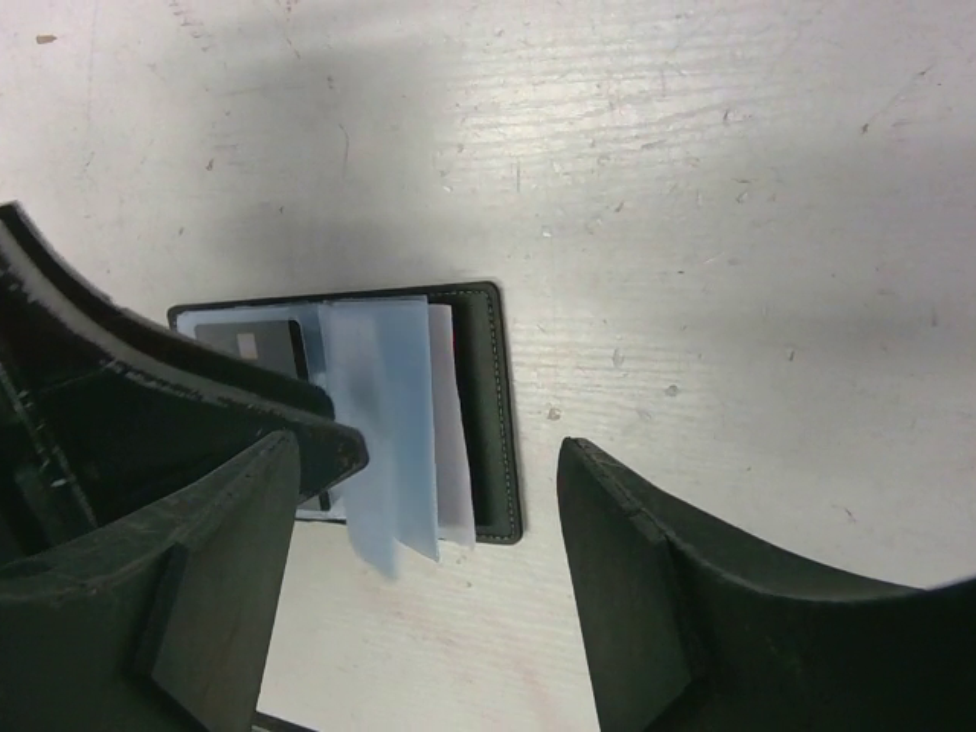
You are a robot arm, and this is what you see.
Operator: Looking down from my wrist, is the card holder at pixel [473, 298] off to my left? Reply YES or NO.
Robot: NO
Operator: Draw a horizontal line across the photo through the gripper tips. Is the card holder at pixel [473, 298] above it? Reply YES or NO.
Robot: YES
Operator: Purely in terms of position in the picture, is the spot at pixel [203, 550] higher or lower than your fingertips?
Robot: lower
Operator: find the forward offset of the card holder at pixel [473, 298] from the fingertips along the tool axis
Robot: 93 mm
